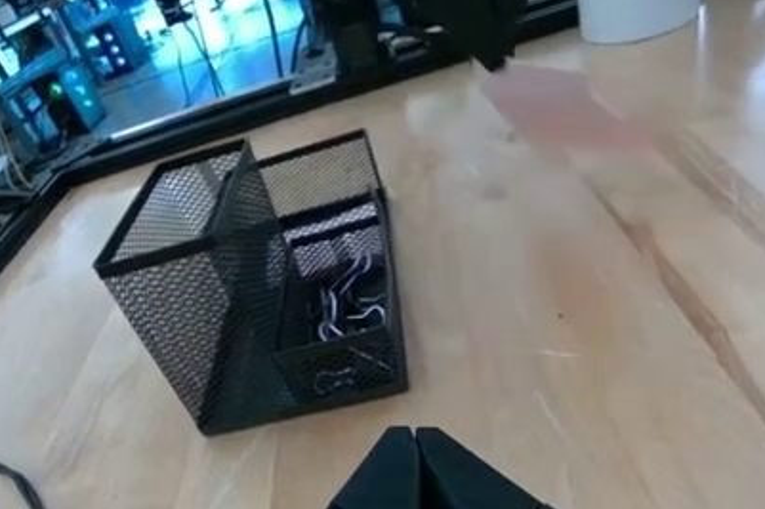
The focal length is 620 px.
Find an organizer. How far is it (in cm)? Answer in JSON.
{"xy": [256, 277], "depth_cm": 29.0}
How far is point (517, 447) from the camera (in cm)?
23.6
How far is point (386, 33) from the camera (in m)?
0.62
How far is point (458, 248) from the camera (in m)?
0.36
